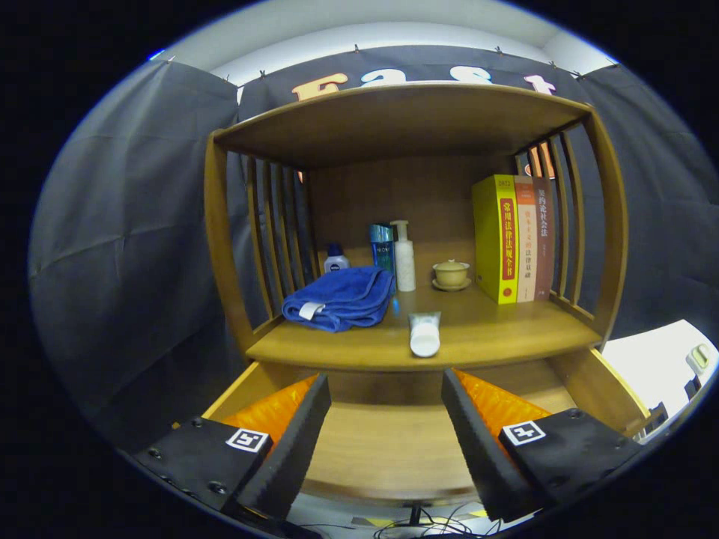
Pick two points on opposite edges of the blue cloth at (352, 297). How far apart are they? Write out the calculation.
Physical size ~ 19.4 cm
Edges: (282, 310), (392, 291)
Apparent size = sqrt((392 - 282)**2 + (310 - 291)**2) = 112 px
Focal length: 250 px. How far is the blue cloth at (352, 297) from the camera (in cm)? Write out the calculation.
Depth = focal length * physical size / apparent size = 250 * 19.4 / 112 = 43.3 cm
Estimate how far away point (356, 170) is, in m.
0.552
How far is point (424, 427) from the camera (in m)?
0.287
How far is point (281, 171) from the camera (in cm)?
44.0
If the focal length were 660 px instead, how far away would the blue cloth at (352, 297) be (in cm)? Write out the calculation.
Depth = focal length * physical size / apparent size = 660 * 19.4 / 112 = 114.3 cm
